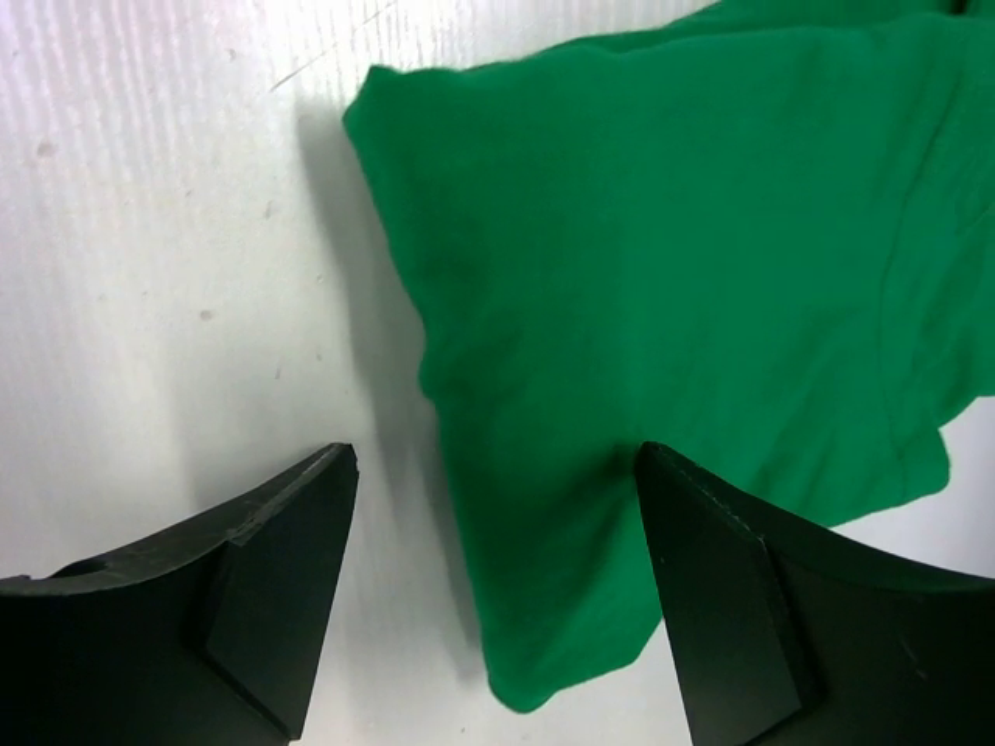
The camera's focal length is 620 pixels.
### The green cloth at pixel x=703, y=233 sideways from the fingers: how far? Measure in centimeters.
Right 5.3 cm.

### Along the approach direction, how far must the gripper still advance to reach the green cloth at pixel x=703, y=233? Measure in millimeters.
45 mm.

